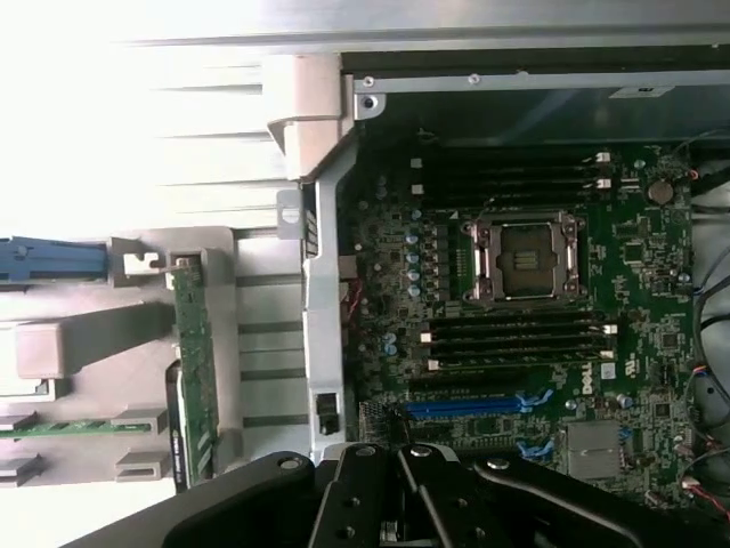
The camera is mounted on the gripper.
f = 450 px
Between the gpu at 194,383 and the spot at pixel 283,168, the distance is 7.2 inches.
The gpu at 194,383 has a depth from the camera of 12.3 inches.
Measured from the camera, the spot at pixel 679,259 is 14.5 inches away.
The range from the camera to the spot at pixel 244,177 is 14.7 inches.
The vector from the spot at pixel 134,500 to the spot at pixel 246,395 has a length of 5.2 inches.
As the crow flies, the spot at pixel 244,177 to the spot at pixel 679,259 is 14.5 inches.
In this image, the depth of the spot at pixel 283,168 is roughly 14.8 inches.
